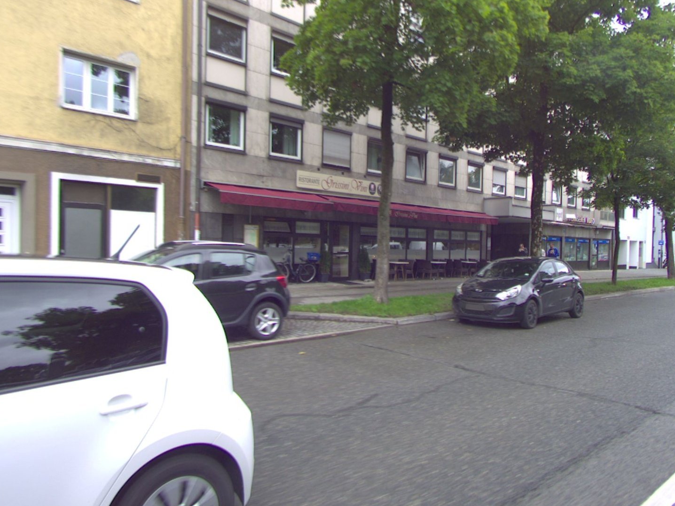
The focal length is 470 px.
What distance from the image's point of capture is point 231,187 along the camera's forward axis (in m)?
14.1

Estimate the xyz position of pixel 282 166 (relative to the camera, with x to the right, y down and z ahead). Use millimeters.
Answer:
(-1851, -2829, 15922)

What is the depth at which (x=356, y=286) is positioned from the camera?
16.0 meters

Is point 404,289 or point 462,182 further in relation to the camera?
point 462,182

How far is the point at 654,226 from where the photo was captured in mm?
43332

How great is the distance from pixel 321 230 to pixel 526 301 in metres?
9.21

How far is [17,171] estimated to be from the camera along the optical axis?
36.5ft

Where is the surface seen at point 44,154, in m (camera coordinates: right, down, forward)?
(-7.15, -2.31, 11.51)

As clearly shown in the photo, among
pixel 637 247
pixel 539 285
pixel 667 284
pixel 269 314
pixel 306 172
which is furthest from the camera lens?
pixel 637 247

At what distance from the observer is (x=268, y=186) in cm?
1563

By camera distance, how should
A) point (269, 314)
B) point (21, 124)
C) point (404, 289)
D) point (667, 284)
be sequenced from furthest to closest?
1. point (667, 284)
2. point (404, 289)
3. point (21, 124)
4. point (269, 314)

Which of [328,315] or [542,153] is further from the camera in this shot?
[542,153]

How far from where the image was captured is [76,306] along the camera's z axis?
1988 millimetres

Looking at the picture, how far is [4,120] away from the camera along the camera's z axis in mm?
10961

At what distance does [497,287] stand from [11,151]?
1143cm

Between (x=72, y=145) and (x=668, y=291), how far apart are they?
2261 centimetres

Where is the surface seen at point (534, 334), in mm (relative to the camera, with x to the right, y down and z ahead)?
(3698, 1468, 8682)

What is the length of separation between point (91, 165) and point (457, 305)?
32.0ft

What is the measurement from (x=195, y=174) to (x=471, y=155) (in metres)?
14.5

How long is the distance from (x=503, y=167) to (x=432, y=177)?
6.01 m

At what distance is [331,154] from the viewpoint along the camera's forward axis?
17.3 meters

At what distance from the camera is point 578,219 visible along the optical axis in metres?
31.1

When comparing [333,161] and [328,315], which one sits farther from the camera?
[333,161]
